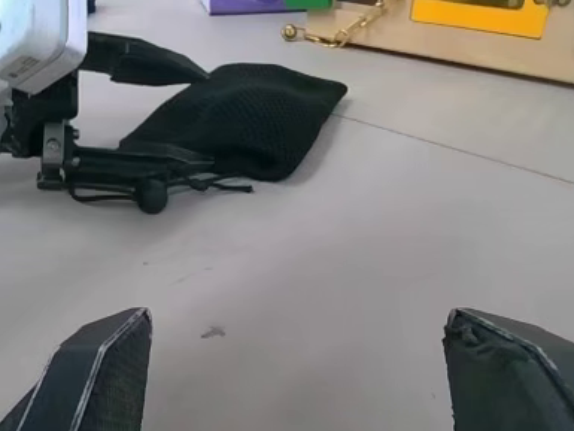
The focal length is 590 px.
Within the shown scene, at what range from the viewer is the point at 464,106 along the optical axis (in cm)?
42.6

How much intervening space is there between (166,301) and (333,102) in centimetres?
21.8

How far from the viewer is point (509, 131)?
388 mm

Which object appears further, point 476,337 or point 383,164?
point 383,164

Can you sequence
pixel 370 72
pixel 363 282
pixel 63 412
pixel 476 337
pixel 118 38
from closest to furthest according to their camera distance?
pixel 63 412 → pixel 476 337 → pixel 363 282 → pixel 118 38 → pixel 370 72

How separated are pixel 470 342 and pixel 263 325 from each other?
0.413 ft

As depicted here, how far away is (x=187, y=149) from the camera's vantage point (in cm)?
31.4

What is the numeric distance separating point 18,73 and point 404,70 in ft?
1.110

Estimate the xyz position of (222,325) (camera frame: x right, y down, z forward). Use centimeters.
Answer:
(-2.3, 4.0, 21.2)

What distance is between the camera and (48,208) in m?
0.280

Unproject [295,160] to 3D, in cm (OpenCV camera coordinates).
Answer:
(0.4, -2.9, 32.6)

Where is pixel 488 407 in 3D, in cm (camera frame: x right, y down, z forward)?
(2.9, 2.8, 8.5)

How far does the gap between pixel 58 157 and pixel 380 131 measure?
0.200m

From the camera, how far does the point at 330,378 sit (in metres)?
0.191

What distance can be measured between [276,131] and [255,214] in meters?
0.071

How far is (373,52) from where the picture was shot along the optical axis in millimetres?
539

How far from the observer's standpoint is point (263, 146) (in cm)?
32.1

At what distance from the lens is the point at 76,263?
241 millimetres

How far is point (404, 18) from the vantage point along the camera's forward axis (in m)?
0.511

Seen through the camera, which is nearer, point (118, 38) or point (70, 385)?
point (70, 385)

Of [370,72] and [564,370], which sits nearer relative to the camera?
[564,370]

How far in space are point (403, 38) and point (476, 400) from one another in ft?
1.541

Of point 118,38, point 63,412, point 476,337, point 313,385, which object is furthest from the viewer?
point 118,38
